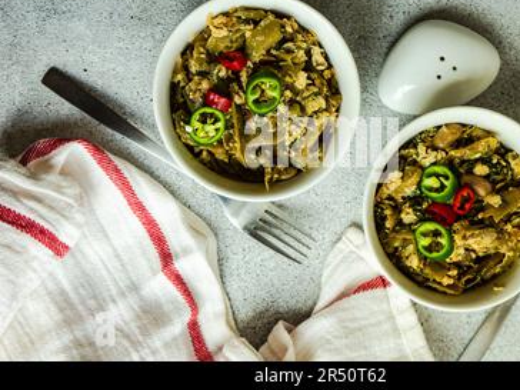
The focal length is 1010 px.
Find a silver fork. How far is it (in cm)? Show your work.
Location: (236, 210)
Opposite edges: (45, 73), (305, 253)
Apparent size = √((305 - 45)² + (253 - 73)²) = 316 px
Real size ≈ 20.6 cm
Depth = focal length × real size / apparent size = 1010 × 20.6 / 316 = 65.8 cm
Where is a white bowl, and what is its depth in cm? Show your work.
Location: (335, 59)
Opposite edges: (197, 180), (316, 10)
Apparent size = √((316 - 197)² + (180 - 10)²) = 208 px
Real size ≈ 12.2 cm
Depth = focal length × real size / apparent size = 1010 × 12.2 / 208 = 59.2 cm
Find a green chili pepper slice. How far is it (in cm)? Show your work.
Location: (263, 92)
Opposite edges: (259, 115), (269, 70)
Apparent size = √((269 - 259)² + (115 - 70)²) = 46 px
Real size ≈ 2.6 cm
Depth = focal length × real size / apparent size = 1010 × 2.6 / 46 = 57.1 cm
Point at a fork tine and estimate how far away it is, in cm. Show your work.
Location: (272, 246)
Opposite edges: (247, 232), (300, 263)
Apparent size = √((300 - 247)² + (263 - 232)²) = 61 px
Real size ≈ 4.0 cm
Depth = focal length × real size / apparent size = 1010 × 4.0 / 61 = 66.2 cm
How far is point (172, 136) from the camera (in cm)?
59.1
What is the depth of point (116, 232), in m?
0.664
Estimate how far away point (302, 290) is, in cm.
67.4
